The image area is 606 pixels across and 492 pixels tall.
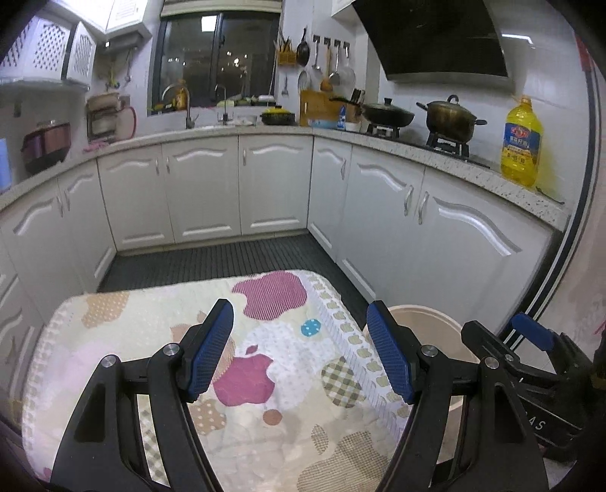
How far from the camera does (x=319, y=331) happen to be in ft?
1.09

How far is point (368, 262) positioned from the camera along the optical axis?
101.3 centimetres

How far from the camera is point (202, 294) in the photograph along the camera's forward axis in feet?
1.26

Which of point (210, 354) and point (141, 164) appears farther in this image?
point (141, 164)

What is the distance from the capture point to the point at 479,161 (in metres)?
0.85

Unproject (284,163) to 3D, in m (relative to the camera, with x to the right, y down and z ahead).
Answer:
(-0.096, -0.528, 1.382)

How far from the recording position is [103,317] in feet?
0.96

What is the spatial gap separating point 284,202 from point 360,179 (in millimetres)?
658

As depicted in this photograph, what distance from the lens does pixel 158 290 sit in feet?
1.23

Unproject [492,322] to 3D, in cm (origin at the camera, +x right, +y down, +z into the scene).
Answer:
(51.4, 19.7, 44.2)

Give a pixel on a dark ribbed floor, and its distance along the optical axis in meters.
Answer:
(227,257), 1.382 meters

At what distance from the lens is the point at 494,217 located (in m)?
0.42

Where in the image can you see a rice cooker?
[46, 146]

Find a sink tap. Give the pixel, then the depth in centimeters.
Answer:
[188,110], 135.3 centimeters

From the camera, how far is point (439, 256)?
62.9cm

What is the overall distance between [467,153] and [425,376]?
99.2 centimetres

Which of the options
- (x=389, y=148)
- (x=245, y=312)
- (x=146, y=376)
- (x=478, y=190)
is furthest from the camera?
(x=389, y=148)

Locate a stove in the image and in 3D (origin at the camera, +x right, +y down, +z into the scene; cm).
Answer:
[449, 147], at (63.0, -42.8, 77.5)

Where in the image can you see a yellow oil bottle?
(521, 142)

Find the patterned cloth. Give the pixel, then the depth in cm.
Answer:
(265, 379), 25.8 cm

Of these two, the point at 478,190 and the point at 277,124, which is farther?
the point at 277,124

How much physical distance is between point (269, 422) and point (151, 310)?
26.7 centimetres

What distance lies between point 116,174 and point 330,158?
126.7 centimetres
